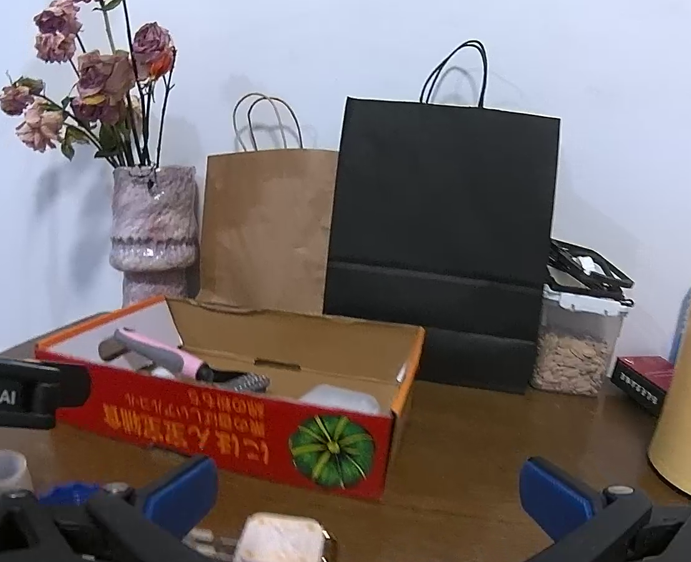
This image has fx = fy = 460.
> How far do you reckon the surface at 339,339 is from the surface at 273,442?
0.224 m.
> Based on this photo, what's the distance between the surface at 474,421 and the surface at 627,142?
0.440 m.
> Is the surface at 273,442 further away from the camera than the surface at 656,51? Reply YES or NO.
NO.
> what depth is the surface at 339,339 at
0.516 m.
